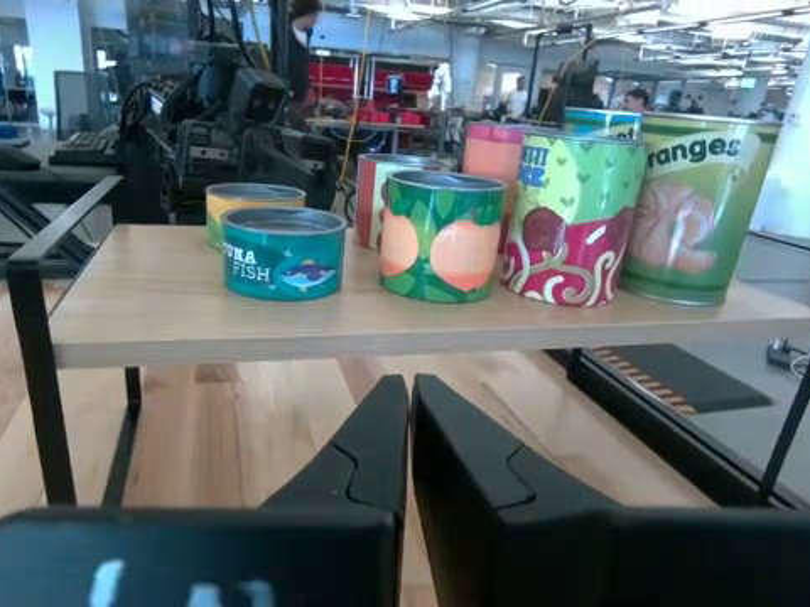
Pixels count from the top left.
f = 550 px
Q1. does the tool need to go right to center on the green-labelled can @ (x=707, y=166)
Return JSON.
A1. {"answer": true}

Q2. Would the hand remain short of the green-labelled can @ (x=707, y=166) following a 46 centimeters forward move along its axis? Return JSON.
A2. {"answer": false}

